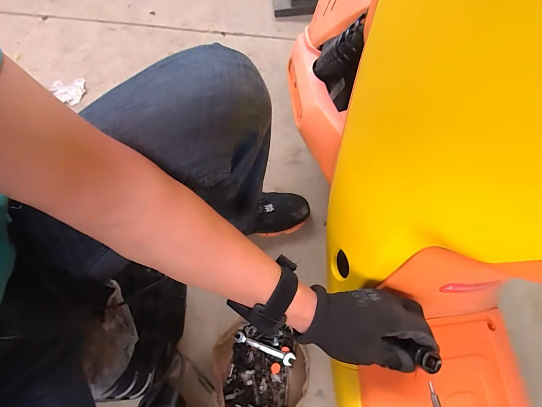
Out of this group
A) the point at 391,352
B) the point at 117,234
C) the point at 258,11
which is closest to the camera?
the point at 117,234

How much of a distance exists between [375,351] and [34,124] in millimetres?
343

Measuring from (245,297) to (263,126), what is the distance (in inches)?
6.85

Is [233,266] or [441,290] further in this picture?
[441,290]

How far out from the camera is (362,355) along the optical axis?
11.56 inches

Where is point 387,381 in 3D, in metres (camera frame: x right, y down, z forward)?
(0.138, 0.211, 0.346)

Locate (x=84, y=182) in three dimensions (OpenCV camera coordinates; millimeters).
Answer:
(-136, -16, 213)

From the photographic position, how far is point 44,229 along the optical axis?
309 millimetres

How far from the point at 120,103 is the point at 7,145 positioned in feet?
0.339

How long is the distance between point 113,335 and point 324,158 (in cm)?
44.0

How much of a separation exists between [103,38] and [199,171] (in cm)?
96.8

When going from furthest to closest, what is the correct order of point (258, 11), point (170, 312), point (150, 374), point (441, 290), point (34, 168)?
point (258, 11)
point (170, 312)
point (150, 374)
point (441, 290)
point (34, 168)

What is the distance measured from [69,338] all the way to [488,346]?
21.36 inches

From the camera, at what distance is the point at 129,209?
237 millimetres

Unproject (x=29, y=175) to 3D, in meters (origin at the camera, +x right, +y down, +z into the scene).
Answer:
(-0.160, -0.018, 0.193)

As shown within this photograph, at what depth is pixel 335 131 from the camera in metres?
0.450

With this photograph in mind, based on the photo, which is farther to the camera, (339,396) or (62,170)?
(339,396)

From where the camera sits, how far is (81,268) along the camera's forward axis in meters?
0.341

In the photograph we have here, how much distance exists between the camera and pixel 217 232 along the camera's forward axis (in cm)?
27.1

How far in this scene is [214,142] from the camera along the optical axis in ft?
0.855

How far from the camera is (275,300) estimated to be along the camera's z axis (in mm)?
285

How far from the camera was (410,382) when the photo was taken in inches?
13.42
